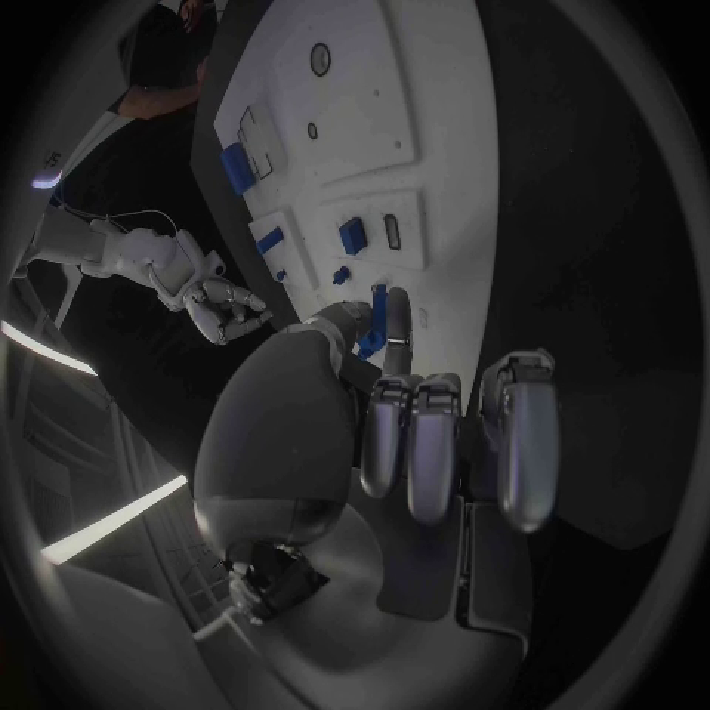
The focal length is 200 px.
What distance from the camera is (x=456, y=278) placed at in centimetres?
14.2

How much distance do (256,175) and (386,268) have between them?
0.232m

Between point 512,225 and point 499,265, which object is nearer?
point 512,225

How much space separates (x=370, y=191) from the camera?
14.6 centimetres

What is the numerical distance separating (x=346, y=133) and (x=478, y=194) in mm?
99

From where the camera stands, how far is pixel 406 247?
0.149 meters

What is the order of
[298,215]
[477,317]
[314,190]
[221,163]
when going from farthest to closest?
[221,163], [298,215], [314,190], [477,317]

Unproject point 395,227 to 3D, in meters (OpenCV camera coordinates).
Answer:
(0.029, -0.080, 0.143)

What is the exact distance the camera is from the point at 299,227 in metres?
0.244

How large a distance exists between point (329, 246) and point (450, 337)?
152mm

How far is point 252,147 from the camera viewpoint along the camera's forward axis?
173 millimetres

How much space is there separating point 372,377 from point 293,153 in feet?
1.059

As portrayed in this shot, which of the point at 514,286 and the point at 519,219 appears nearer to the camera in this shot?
the point at 519,219

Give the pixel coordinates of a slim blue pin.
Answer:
(379,317)

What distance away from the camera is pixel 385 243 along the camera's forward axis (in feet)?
0.526

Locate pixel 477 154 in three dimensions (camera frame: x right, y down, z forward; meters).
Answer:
(0.067, -0.092, 0.081)

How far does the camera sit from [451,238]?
0.413ft

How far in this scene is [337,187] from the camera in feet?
0.538
